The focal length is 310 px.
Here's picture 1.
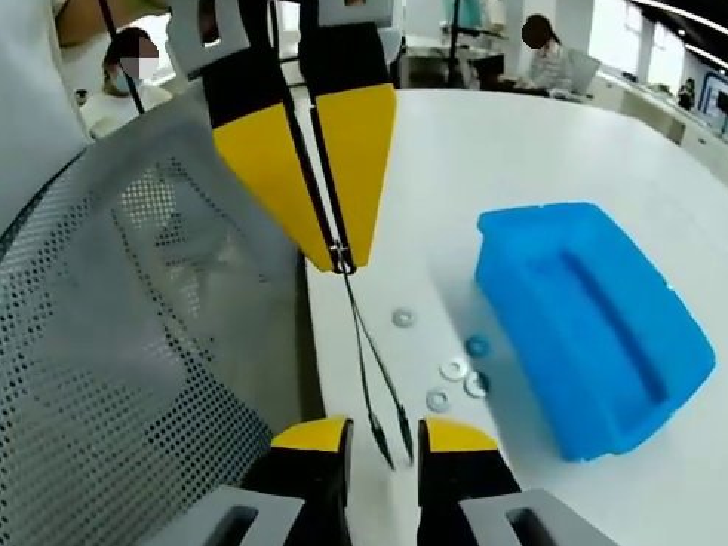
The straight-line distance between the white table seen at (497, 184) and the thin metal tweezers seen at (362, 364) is 0.26 metres.
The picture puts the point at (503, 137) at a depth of 0.43 metres.
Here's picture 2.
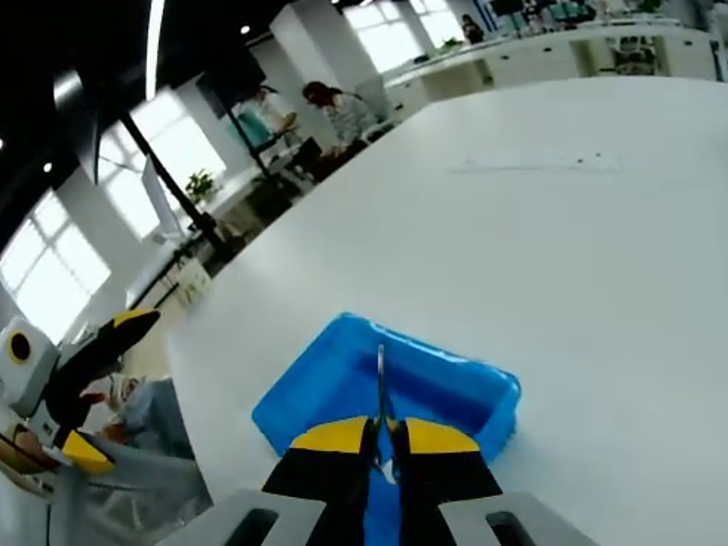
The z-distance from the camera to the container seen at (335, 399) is 0.26 metres.
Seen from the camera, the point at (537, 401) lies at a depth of 0.18 metres.
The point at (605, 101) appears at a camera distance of 0.44 metres.
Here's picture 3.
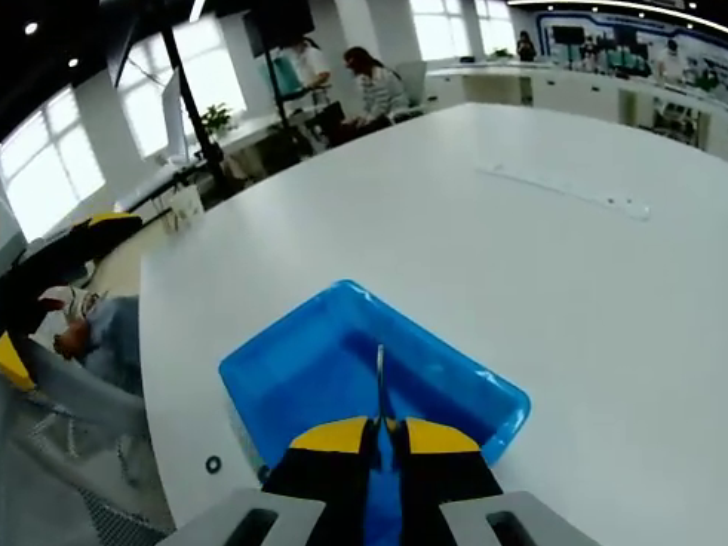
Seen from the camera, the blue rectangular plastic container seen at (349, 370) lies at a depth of 0.23 metres.
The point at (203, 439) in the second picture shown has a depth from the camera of 0.30 metres.
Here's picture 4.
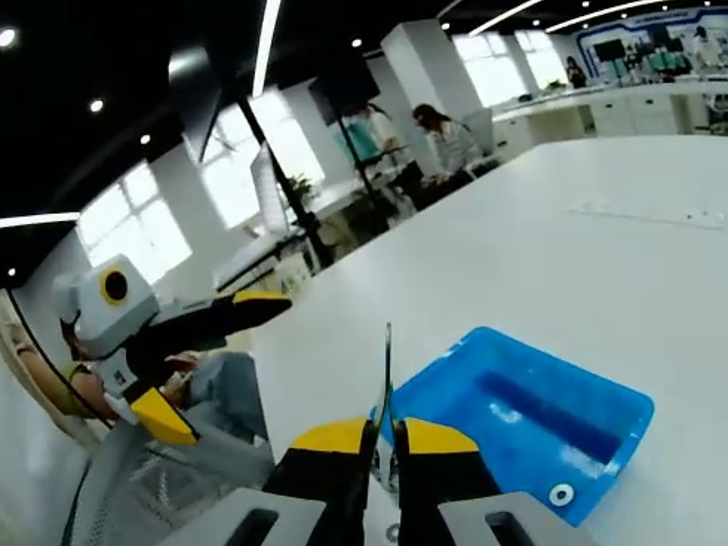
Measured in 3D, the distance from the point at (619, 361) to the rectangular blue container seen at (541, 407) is 0.08 metres.
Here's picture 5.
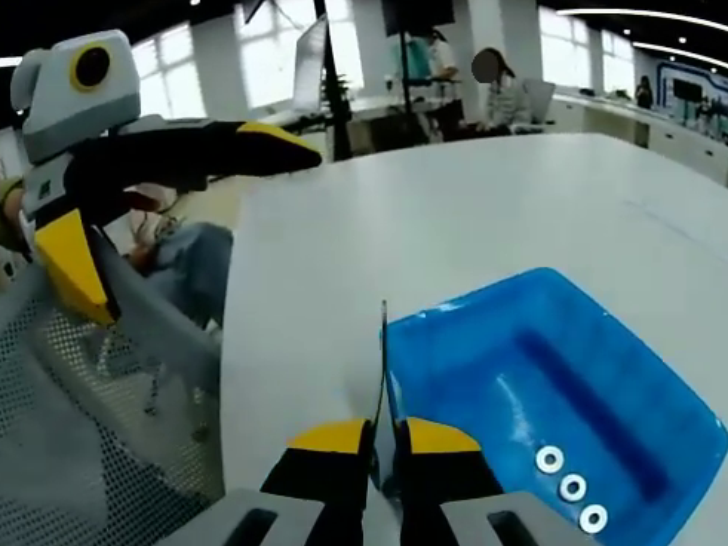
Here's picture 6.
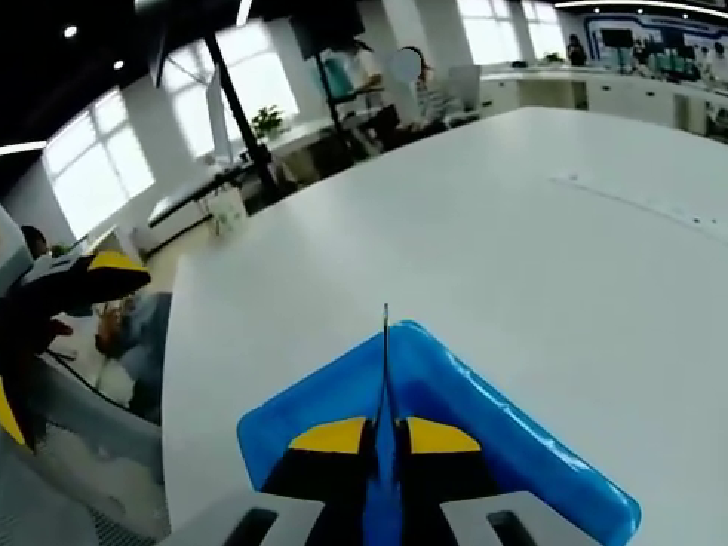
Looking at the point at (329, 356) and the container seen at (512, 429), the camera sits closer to the container seen at (512, 429).
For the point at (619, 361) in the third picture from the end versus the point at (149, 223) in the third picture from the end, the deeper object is the point at (149, 223) in the third picture from the end.
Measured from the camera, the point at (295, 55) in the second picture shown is 3.36 metres away.
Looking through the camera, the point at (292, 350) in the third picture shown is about 0.23 metres away.
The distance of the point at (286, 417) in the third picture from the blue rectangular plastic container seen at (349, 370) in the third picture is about 0.06 metres.
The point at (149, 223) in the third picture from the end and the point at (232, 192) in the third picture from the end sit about 1.28 metres from each other.
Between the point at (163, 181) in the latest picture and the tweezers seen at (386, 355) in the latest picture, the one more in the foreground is the tweezers seen at (386, 355) in the latest picture.
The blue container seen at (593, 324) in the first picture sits 0.18 metres from the camera.
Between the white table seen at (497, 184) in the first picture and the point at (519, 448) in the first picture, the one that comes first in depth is the point at (519, 448) in the first picture.
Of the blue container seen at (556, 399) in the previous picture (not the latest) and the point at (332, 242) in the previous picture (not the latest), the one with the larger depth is the point at (332, 242) in the previous picture (not the latest).
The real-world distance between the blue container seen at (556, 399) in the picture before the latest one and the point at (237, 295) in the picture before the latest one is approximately 0.29 metres.
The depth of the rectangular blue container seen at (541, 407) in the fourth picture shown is 0.20 metres.
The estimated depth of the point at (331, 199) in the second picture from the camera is 0.70 metres.
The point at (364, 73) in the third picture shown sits 1.78 metres from the camera.
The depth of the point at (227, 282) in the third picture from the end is 0.73 metres.
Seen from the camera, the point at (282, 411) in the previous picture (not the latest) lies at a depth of 0.18 metres.
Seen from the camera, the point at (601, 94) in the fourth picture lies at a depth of 1.85 metres.
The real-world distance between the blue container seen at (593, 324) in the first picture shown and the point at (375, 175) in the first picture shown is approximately 0.21 metres.
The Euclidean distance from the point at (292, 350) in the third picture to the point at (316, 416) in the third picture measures 0.05 metres.
